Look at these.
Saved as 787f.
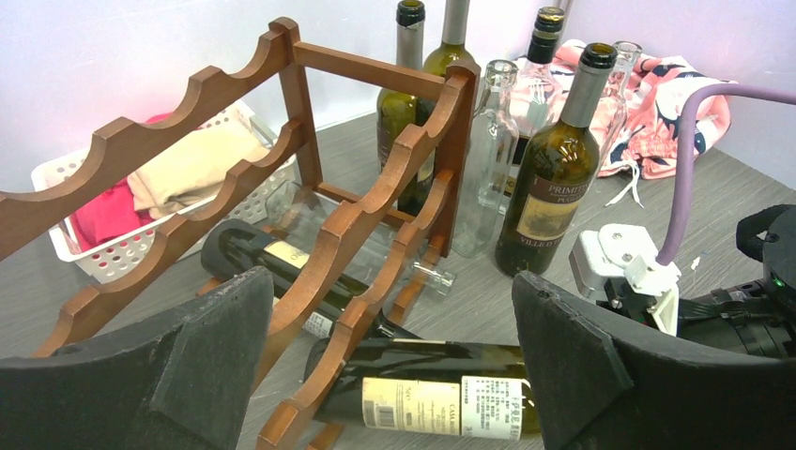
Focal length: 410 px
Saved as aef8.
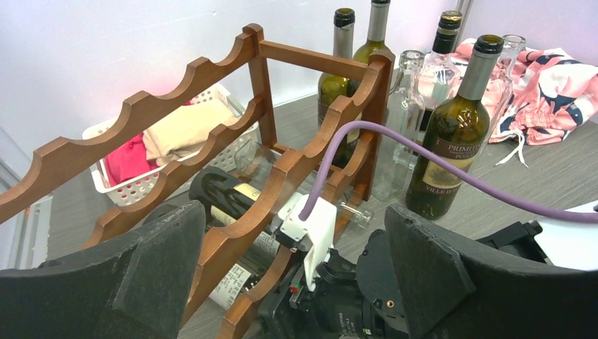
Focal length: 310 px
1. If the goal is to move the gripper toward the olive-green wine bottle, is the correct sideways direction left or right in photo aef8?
Right.
